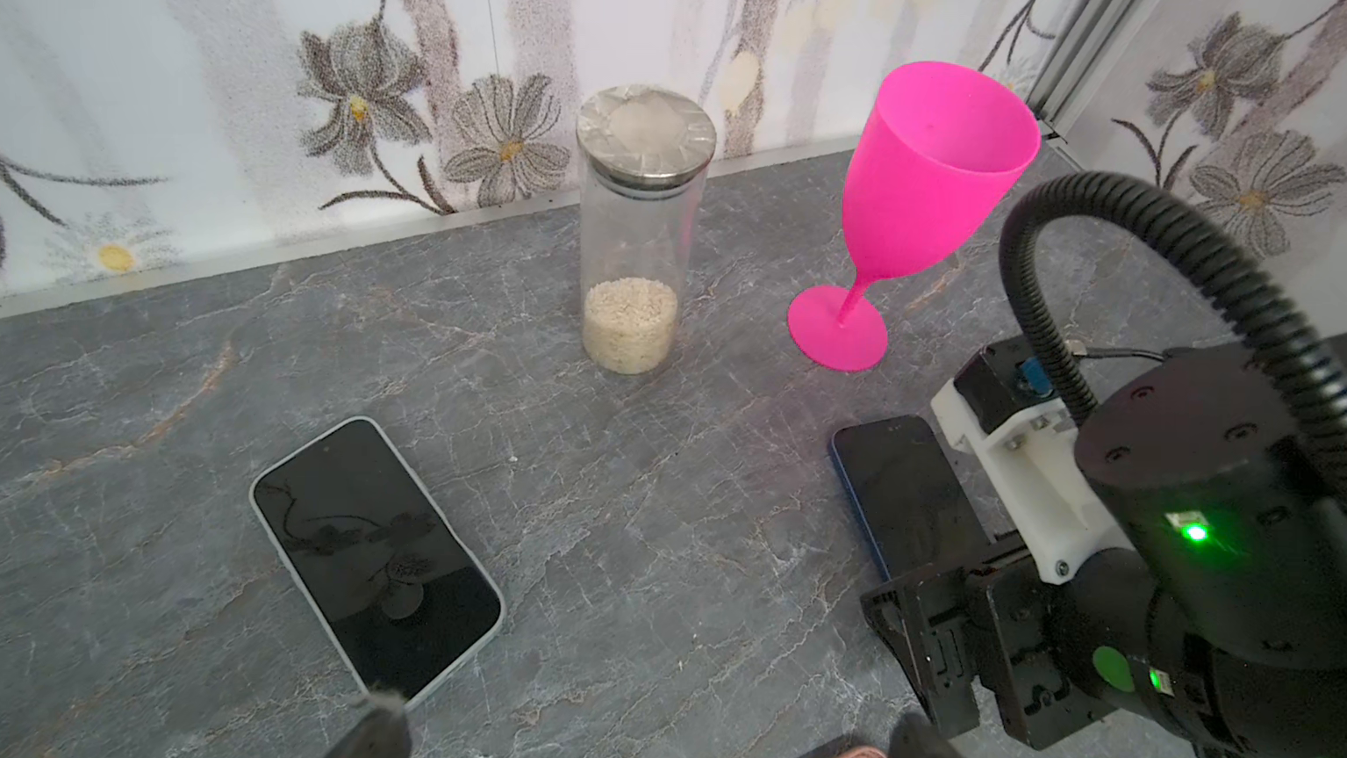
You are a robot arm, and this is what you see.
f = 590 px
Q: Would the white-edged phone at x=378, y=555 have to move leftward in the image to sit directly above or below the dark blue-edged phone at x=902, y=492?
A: no
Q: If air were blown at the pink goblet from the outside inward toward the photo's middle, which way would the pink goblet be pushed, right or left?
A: left
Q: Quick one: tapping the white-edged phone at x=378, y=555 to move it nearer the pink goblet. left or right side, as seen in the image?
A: left
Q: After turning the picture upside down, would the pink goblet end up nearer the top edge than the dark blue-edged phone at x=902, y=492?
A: no
